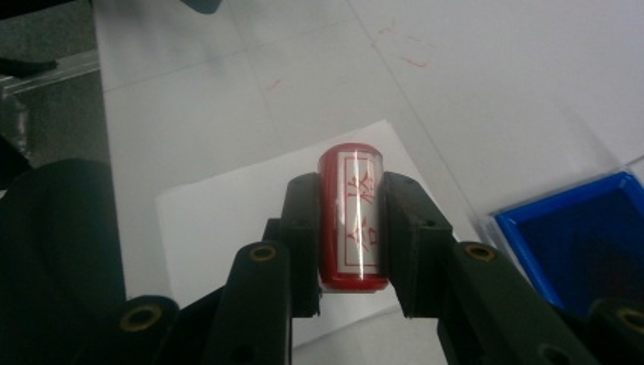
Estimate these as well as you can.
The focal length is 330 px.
> Estimate the distance between the camera and pixel column 465, row 239. Give it in cm. Reply in plain English.
The z-distance from the camera to pixel column 465, row 239 is 18.5 cm.
> Is distance camera to pixel column 568, row 22 smaller than 20 cm? True or false?
False
> Need depth of pixel column 145, row 26 from the camera. Give it in cm. Reply in plain English.
The distance from the camera to pixel column 145, row 26 is 26.0 cm.
